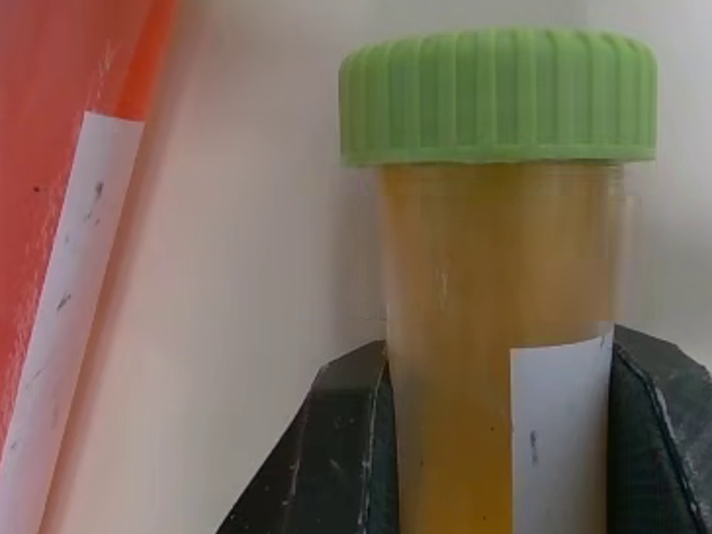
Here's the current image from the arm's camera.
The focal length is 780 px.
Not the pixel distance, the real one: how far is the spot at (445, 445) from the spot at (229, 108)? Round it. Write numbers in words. two inches
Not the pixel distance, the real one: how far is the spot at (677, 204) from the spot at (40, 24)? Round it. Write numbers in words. three inches
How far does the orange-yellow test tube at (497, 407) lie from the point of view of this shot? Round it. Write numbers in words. three inches
